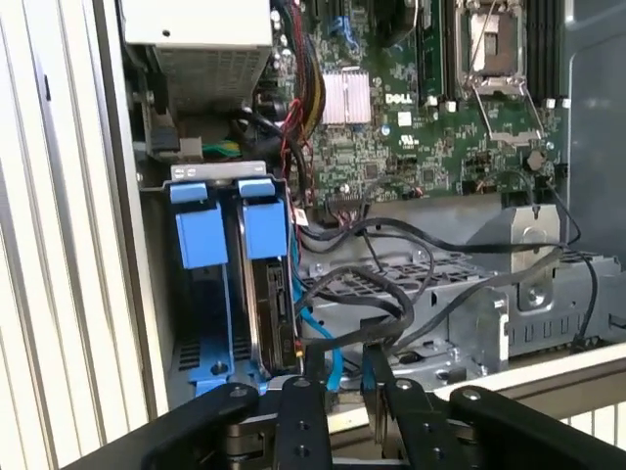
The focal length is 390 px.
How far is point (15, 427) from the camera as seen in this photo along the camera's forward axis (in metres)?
0.305

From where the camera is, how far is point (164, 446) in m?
0.087

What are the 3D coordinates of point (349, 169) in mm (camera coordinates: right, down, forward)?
(33, -62, 343)

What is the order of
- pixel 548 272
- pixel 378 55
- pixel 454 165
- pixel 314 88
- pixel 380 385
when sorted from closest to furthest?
pixel 380 385 < pixel 314 88 < pixel 548 272 < pixel 378 55 < pixel 454 165

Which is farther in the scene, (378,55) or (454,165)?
(454,165)

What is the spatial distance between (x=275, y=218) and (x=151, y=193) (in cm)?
5.9

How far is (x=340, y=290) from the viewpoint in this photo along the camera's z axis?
291 millimetres

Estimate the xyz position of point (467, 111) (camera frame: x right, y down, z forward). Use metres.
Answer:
(0.149, -0.125, 0.372)

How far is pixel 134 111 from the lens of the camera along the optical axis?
0.595 ft

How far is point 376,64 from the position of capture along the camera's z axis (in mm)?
340

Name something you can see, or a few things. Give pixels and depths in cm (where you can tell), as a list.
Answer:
- perforated metal cage (430, 295): 28.9 cm
- disk (276, 313): 20.3 cm
- thin blue wire (337, 361)

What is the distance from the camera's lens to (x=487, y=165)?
38.5cm

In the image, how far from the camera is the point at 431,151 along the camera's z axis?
0.366 m

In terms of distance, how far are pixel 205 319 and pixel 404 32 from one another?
272mm

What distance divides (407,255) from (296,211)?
5.66 inches

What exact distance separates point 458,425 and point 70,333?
0.316 m

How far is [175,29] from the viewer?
0.533 ft

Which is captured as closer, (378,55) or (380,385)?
(380,385)
